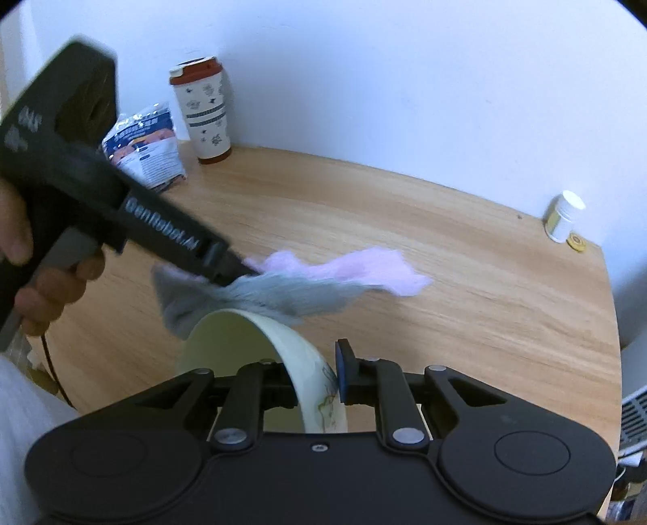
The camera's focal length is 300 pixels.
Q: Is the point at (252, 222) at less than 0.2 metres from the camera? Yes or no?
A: No
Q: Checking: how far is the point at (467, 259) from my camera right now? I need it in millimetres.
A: 335 millimetres
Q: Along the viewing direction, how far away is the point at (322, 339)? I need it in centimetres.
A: 28.6 centimetres
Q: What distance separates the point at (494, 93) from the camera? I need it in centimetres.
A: 26.9 centimetres
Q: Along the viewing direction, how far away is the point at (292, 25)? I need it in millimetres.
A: 305 millimetres
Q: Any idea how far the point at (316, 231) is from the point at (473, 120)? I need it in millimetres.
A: 252 millimetres
